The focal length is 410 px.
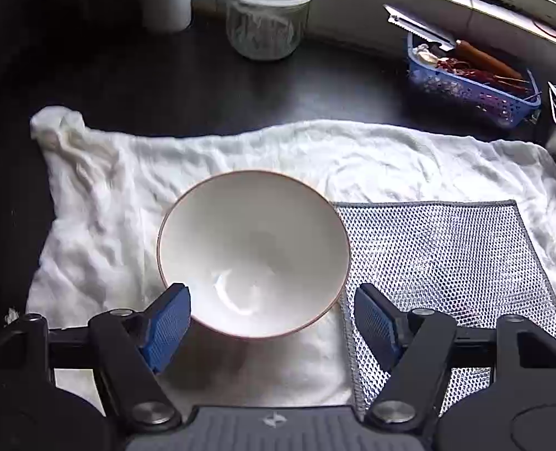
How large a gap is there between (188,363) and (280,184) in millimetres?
131

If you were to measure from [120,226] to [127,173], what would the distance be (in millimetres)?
51

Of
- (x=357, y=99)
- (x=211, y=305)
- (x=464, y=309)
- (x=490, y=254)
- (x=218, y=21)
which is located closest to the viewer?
(x=211, y=305)

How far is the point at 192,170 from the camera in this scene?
13.34 inches

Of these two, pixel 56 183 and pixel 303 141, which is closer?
pixel 56 183

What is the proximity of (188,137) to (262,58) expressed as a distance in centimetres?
14.9

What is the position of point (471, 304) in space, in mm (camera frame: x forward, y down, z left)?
(285, 62, -146)

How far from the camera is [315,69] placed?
0.443m

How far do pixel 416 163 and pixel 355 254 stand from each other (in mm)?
124

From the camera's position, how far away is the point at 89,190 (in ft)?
1.005

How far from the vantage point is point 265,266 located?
28.0 cm

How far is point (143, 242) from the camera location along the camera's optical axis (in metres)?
0.288

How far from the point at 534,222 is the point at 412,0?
11.27 inches

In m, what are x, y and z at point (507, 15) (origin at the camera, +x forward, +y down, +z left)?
(0.399, -0.249, -0.283)

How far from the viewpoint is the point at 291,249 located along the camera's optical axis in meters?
0.272

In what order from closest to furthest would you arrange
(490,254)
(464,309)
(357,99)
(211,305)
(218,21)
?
(211,305) < (464,309) < (490,254) < (357,99) < (218,21)

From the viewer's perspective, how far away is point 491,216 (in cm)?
33.9

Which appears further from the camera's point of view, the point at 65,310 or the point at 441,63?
the point at 441,63

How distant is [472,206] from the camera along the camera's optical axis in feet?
1.126

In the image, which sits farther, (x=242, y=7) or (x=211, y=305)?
(x=242, y=7)

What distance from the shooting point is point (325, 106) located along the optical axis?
40.6cm

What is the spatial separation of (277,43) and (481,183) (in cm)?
26.4

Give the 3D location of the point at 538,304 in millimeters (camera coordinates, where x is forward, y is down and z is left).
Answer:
(289, 69, -215)
